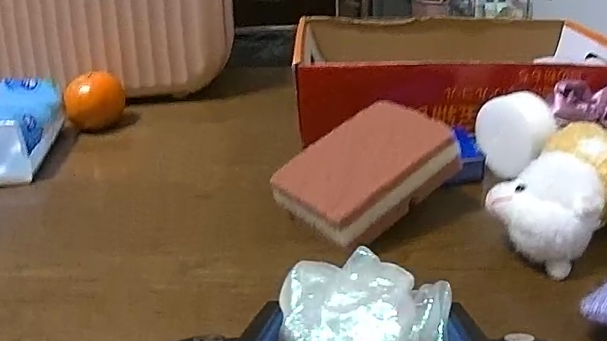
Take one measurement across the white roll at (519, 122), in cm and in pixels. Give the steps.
True span ≈ 6.0 cm
Edges: (485, 155), (544, 100)
Apparent span = √((544 - 485)² + (155 - 100)²) = 81 px
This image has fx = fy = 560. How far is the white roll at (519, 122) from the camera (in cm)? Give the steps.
Distance from the camera = focal length × true span / apparent span = 560 × 6.0 / 81 = 41.5 cm
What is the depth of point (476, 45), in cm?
65.9
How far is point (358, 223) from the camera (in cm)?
30.8
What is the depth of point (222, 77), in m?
0.657
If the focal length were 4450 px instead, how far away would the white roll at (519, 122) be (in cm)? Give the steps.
Distance from the camera = focal length × true span / apparent span = 4450 × 6.0 / 81 = 329.6 cm
